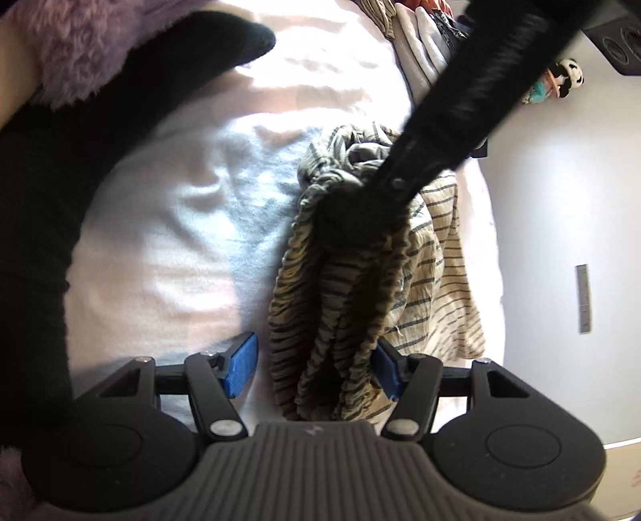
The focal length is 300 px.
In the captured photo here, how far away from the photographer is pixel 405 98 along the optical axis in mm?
358

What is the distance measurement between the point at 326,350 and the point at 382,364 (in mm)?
28

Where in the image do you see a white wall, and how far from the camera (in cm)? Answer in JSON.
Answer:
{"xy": [561, 200], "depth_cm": 138.4}

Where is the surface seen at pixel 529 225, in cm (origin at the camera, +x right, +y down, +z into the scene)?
(135.6, -28.3, 153.2)

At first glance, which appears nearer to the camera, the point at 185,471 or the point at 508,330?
the point at 185,471

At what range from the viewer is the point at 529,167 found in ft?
4.98

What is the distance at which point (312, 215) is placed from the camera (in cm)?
11.4

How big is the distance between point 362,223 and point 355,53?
26.6 cm

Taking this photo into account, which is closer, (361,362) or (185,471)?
(185,471)

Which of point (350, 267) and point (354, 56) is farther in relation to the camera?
point (354, 56)

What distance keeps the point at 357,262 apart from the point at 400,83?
380 mm

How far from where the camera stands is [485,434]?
0.05 m

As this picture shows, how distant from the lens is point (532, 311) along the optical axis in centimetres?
150.3

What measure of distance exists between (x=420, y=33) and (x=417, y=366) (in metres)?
0.56

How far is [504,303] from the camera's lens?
5.327 feet

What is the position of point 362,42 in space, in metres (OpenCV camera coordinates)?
(0.056, -0.271, 0.279)

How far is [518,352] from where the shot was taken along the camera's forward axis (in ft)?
5.04

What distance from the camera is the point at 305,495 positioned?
0.04 metres
